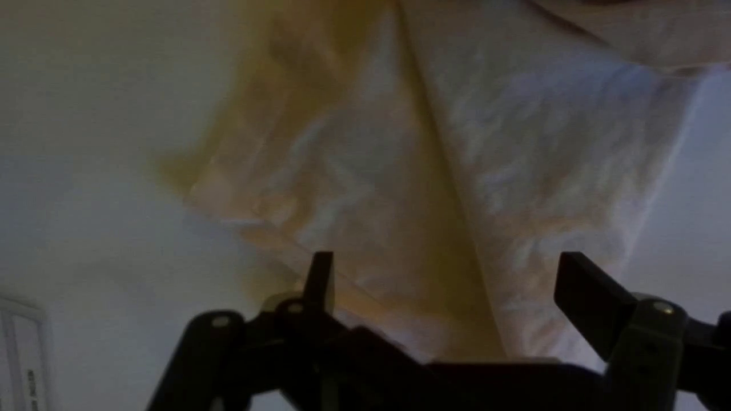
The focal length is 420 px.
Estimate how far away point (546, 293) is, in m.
0.200
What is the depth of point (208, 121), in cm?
21.4
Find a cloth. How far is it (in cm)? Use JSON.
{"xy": [371, 188], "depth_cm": 21.0}
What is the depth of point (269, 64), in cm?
19.8
